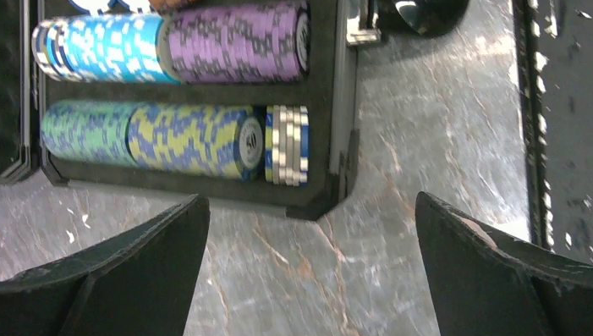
For this image, determine the depth of pixel (119, 278). -> 8.3cm.
How far into the scene is pixel (223, 163), counting from the camera? -> 18.9cm.
Determine whether pixel (427, 150) is positioned at a distance of less than 8.6cm from the camera. Yes or no? -> No.
Can you estimate how far pixel (99, 40) is from pixel (363, 140)? -> 16.1cm.
How far from the camera would you say pixel (578, 249) is? -> 18.7cm.
How far is pixel (99, 40) from me, looking through this camera? -> 20.4cm.
distance camera pixel (195, 175) -> 20.6cm.
